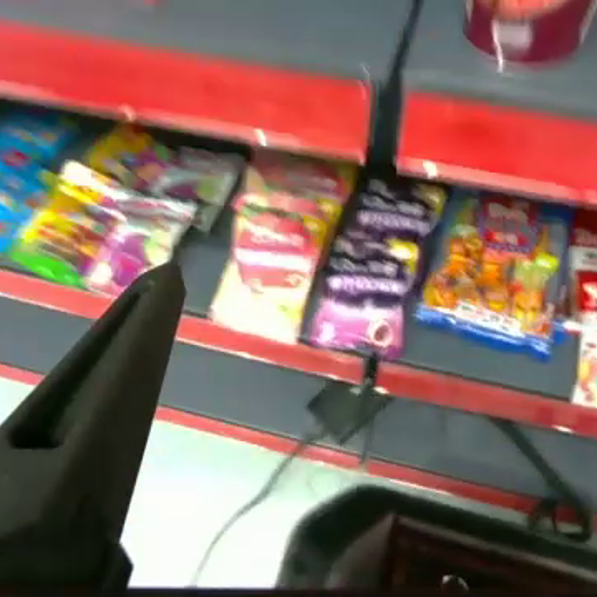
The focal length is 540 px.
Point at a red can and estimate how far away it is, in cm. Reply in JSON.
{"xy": [519, 30], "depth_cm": 26.1}
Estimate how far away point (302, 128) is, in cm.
30.4
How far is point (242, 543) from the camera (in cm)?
104.1
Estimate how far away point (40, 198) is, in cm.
73.9
